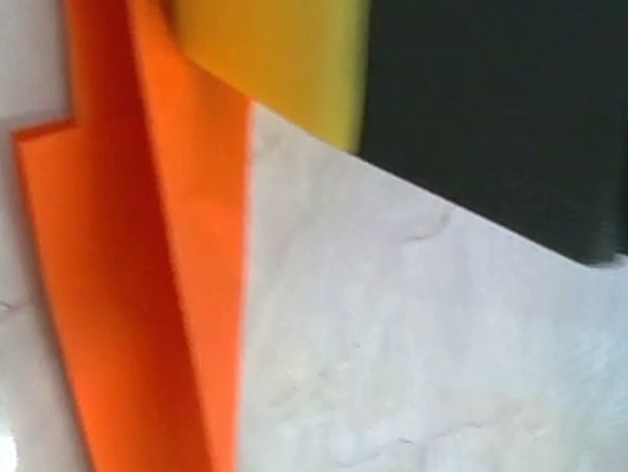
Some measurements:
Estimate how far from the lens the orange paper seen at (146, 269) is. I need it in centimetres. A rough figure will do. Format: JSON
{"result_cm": 13}
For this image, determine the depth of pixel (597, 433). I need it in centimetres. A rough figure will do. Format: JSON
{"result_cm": 35}
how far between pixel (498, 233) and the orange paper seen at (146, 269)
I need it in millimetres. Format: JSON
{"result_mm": 138}
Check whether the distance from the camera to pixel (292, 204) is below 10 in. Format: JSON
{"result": true}
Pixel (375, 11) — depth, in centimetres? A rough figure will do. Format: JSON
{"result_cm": 10}
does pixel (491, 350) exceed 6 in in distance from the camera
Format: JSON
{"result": true}
